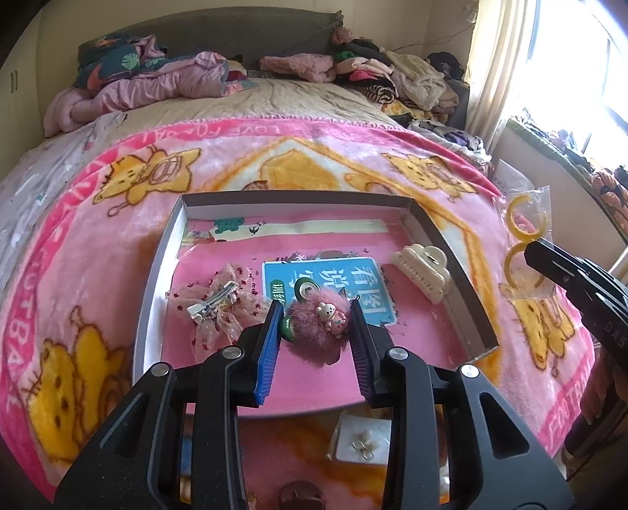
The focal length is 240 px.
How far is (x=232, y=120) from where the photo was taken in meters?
0.537

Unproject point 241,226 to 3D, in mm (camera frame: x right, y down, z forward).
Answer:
(-84, -28, 275)

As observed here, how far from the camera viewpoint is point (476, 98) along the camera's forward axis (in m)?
1.177

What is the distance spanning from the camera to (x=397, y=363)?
0.071 metres

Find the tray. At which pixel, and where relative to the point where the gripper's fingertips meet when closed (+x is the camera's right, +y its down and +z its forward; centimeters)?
(155, 282), offset (-13.7, -0.7, 4.6)

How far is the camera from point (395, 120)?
135.0 centimetres

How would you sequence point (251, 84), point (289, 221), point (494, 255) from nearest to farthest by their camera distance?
1. point (289, 221)
2. point (494, 255)
3. point (251, 84)

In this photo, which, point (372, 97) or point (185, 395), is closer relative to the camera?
point (185, 395)

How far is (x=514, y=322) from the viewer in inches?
8.73

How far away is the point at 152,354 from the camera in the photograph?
146 millimetres

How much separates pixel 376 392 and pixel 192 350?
153mm

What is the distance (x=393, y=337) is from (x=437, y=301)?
0.218 feet

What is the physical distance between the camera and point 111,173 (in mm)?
327

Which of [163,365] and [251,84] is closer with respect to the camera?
[163,365]

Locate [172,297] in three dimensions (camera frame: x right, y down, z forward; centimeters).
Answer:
(-11.8, 4.0, 17.5)

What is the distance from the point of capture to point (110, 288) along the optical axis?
0.187 m

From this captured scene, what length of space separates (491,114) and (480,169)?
541mm

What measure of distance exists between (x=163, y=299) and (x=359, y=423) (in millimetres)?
194
